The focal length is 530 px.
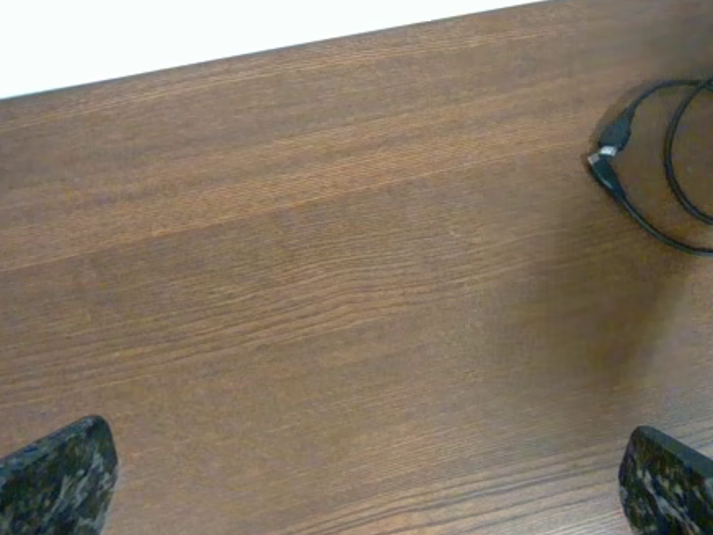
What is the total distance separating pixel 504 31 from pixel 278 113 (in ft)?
0.729

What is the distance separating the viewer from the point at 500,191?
1.450 ft

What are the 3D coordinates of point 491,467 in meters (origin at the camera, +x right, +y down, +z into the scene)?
(0.101, 0.148, 0.389)

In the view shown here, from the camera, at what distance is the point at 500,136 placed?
45.4 centimetres

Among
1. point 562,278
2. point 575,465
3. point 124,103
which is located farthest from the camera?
point 124,103

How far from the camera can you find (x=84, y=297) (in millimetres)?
413

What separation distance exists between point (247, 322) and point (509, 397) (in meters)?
0.210

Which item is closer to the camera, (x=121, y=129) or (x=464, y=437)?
(x=464, y=437)

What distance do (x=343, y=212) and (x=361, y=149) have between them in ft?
0.193

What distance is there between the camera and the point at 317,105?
0.457 metres

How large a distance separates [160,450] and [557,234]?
1.149ft

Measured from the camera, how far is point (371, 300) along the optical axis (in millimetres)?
418

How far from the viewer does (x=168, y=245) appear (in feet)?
1.392

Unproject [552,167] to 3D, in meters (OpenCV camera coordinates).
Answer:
(0.169, -0.087, 0.448)

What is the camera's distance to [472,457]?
0.391 m

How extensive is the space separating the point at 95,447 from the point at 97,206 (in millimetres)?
386

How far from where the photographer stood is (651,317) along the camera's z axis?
419mm

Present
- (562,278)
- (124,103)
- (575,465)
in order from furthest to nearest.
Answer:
(124,103) > (562,278) > (575,465)

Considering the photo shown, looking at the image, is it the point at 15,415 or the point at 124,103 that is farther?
the point at 124,103

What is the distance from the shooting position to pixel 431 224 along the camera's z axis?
0.434 metres

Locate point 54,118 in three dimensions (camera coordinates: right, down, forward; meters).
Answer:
(-0.251, -0.124, 0.448)

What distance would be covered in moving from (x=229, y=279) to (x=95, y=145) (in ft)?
0.528

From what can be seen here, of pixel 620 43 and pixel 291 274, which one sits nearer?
pixel 291 274
